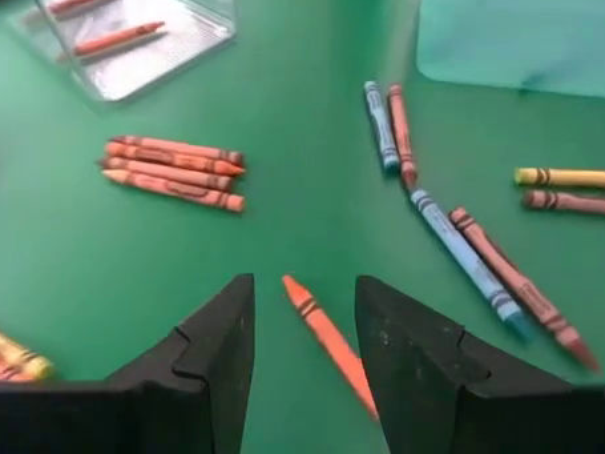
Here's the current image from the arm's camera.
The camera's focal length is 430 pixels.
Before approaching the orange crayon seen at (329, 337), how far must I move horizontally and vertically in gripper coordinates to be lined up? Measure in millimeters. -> Right by 17 mm; down by 57 mm
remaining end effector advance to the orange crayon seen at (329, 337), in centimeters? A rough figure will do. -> 6 cm
